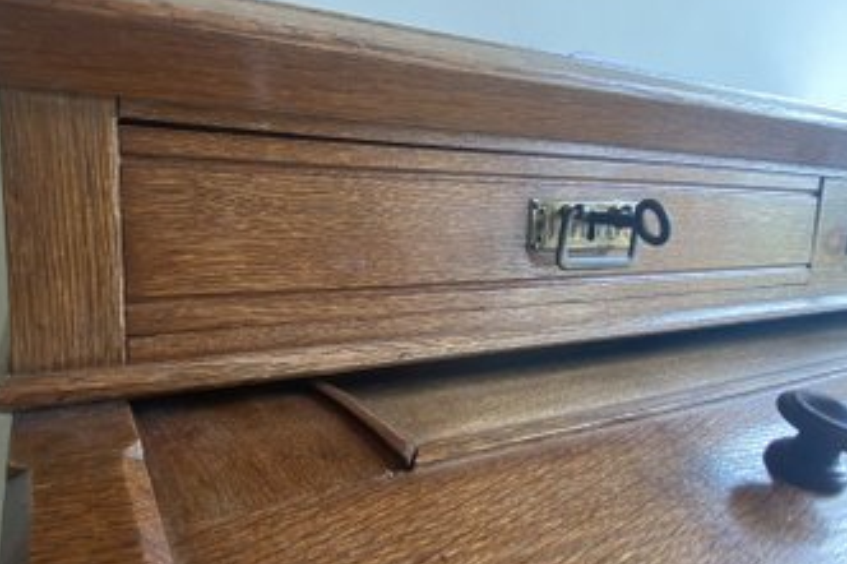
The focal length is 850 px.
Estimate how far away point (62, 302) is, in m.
0.307
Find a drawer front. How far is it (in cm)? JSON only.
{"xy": [427, 243], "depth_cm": 38.6}
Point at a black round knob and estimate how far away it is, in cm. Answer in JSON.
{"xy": [822, 440], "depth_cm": 34.6}
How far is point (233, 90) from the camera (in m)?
0.317
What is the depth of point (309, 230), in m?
0.354
